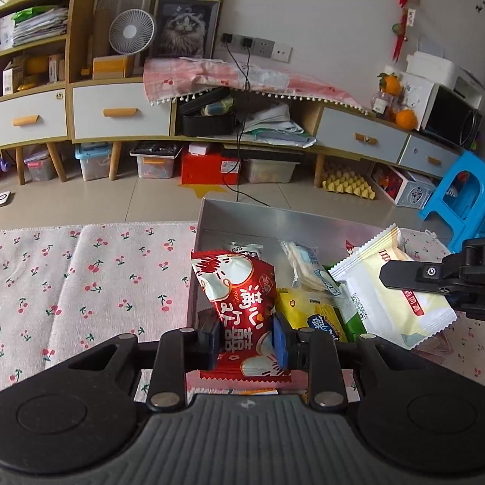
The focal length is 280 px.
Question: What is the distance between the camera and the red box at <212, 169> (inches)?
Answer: 40 in.

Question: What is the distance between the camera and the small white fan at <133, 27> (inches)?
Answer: 26 in.

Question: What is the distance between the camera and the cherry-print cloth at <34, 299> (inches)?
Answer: 8 in.

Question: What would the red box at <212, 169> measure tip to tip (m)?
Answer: 0.22 m.

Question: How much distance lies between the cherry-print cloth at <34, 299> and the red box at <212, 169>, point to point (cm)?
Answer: 88 cm.

